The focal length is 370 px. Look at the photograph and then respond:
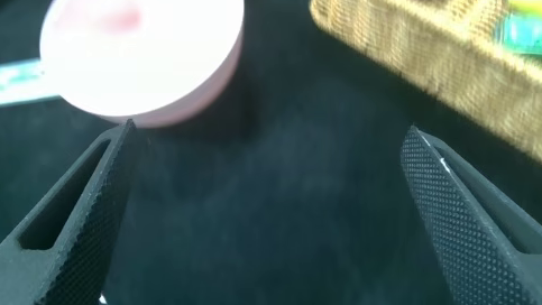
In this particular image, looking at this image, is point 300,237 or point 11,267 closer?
point 11,267

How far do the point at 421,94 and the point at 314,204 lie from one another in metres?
0.12

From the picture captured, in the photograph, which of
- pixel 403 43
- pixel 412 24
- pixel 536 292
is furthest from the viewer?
pixel 403 43

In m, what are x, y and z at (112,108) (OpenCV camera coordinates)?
(-0.103, -0.029, 0.231)

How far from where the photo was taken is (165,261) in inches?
10.16

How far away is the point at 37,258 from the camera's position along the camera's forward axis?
7.6 cm

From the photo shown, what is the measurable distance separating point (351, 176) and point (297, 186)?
0.128 ft

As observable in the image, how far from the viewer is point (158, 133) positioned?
0.973ft

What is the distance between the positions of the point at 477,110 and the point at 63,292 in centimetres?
27.3

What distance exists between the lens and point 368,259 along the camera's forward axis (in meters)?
0.24

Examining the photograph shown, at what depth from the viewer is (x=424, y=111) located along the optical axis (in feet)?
0.91

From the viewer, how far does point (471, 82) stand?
0.807 ft

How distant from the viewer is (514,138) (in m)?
0.26

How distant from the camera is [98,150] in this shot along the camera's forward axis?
0.11m

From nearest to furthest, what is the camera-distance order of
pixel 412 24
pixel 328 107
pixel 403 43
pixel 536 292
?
pixel 536 292 < pixel 412 24 < pixel 403 43 < pixel 328 107

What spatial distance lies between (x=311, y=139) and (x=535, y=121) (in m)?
0.14

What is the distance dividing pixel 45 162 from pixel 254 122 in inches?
7.23

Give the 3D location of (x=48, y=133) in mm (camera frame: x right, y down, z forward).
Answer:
(-198, -17, 309)

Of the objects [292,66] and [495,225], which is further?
[292,66]

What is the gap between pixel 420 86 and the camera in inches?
11.27

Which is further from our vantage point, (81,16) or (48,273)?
(81,16)

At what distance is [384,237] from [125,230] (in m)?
0.19

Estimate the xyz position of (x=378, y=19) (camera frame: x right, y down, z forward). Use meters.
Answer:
(0.074, -0.093, 0.260)
